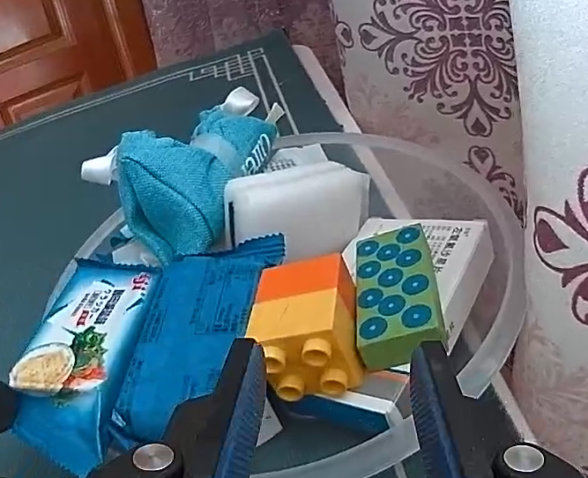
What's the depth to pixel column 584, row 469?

Approximately 18.6 cm

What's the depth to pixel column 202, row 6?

Approximately 57.2 cm

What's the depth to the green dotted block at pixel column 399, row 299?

Approximately 18.2 cm

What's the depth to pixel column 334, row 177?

Approximately 23.8 cm

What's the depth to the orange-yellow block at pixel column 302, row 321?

Approximately 17.5 cm

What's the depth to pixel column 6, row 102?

Approximately 91.7 cm

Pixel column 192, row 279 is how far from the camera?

Approximately 21.2 cm

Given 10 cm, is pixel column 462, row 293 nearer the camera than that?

No

